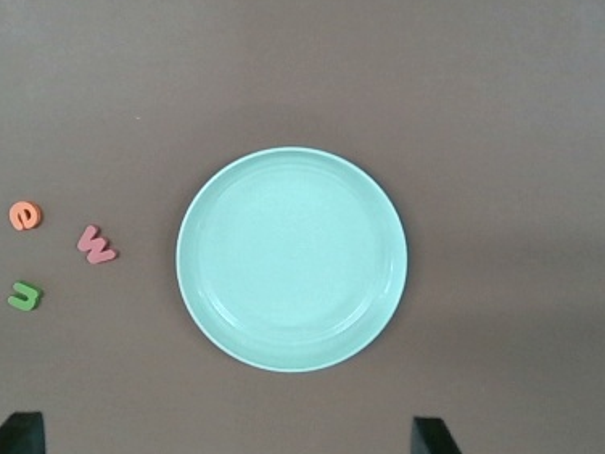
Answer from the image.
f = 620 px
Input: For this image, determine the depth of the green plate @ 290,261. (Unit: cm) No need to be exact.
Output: 56
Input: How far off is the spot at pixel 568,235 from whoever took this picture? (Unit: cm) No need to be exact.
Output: 56
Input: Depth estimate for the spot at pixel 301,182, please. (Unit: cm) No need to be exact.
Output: 54
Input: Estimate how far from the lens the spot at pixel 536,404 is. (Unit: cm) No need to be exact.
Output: 59
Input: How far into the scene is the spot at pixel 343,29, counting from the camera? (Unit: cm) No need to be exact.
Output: 53
